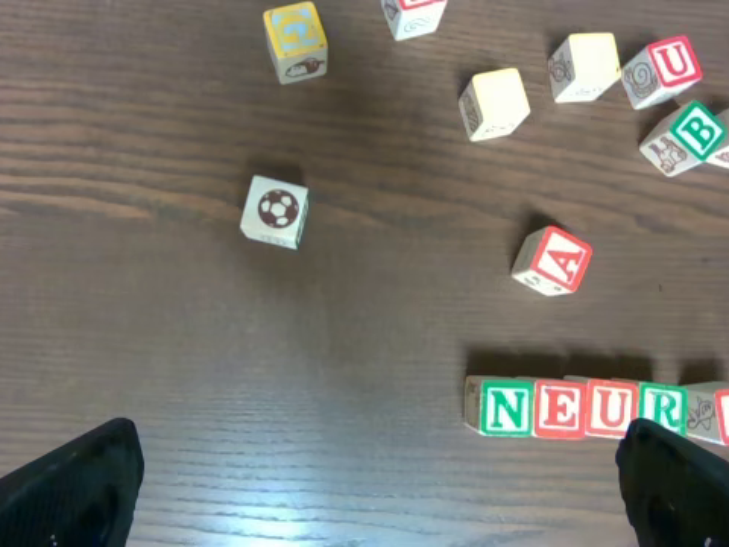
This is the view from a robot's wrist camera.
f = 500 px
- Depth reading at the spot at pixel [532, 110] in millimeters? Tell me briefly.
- The depth is 321 mm.
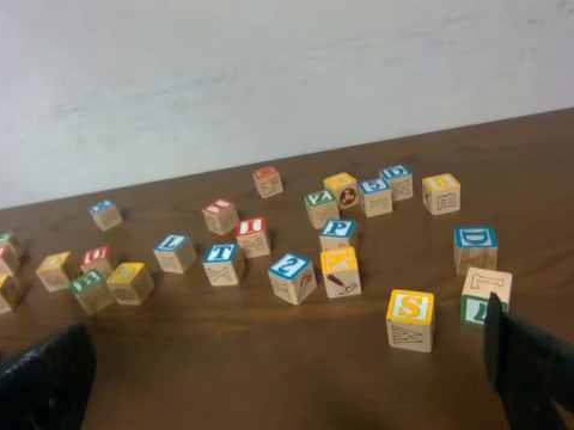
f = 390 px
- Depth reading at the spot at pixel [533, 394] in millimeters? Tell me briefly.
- The depth is 81 mm.
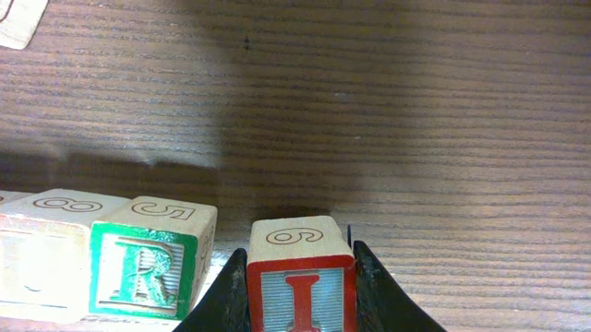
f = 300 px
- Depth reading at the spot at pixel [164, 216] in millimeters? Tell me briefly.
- The depth is 94 mm.
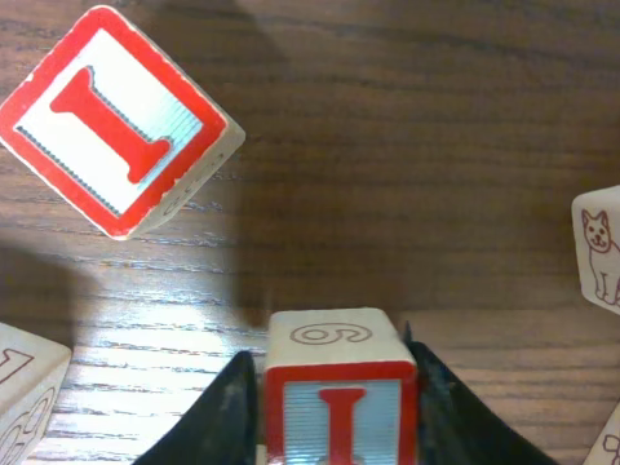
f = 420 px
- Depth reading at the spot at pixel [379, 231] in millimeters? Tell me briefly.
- The depth is 108 mm.
